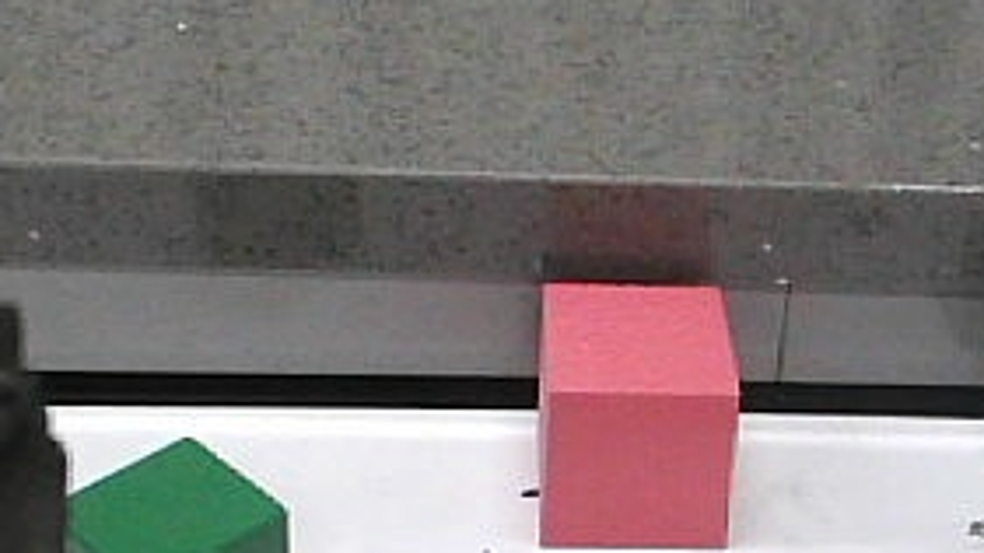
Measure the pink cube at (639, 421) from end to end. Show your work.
Actual span ≈ 8.0 cm
Edge pixels: (639, 288), (639, 544)
Span in pixels = 544 - 288 = 256 px
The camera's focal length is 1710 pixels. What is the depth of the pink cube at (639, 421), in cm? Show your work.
Distance from the camera = focal length * actual span / span in pixels = 1710 * 8.0 / 256 = 53.4 cm
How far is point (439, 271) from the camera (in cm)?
58.4
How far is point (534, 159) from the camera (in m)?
0.577
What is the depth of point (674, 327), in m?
0.551
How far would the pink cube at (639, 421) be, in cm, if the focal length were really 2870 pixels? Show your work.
Distance from the camera = focal length * actual span / span in pixels = 2870 * 8.0 / 256 = 89.7 cm
